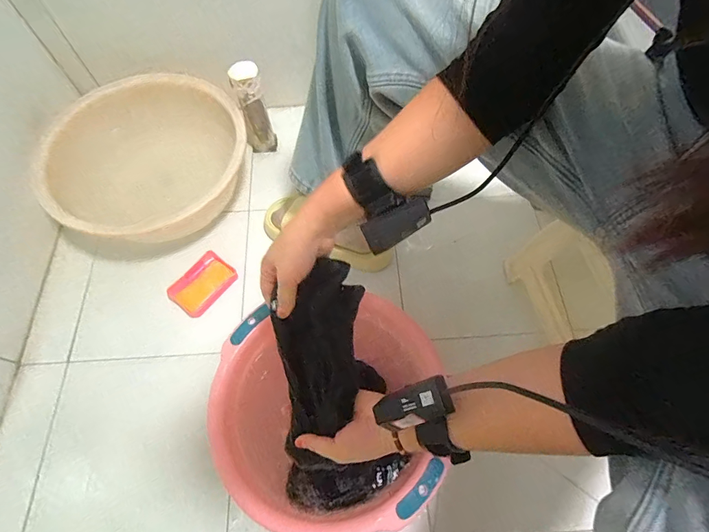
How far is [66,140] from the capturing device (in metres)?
0.745

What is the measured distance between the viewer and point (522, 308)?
0.720 m

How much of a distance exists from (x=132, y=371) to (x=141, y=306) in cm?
12.4

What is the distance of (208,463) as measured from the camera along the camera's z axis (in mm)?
611

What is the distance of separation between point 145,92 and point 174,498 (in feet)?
2.517

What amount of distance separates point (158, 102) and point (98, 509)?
2.471ft

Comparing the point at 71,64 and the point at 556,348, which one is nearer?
the point at 556,348

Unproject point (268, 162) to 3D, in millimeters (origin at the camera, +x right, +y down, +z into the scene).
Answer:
(-194, -235, 888)

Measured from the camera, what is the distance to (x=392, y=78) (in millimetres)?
434

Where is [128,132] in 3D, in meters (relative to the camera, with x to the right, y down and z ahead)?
(-0.467, -0.277, 0.810)

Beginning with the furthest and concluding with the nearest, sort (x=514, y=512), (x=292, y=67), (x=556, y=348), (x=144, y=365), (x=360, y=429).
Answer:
(x=292, y=67), (x=144, y=365), (x=514, y=512), (x=360, y=429), (x=556, y=348)

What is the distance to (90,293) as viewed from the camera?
0.747 meters

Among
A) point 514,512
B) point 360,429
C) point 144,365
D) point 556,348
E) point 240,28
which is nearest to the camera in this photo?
point 556,348

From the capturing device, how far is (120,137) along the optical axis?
2.623 feet

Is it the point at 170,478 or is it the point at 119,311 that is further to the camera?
the point at 119,311

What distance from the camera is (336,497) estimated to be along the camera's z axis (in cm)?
51.9

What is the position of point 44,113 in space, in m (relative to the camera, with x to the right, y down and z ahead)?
(-0.690, -0.338, 0.870)

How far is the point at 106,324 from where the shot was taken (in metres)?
0.717

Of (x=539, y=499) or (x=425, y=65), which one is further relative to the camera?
(x=539, y=499)

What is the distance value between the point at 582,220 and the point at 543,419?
7.98 inches

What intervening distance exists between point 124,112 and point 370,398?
0.771 meters

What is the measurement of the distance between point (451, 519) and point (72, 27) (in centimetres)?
111.7

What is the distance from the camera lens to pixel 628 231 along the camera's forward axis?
0.359m
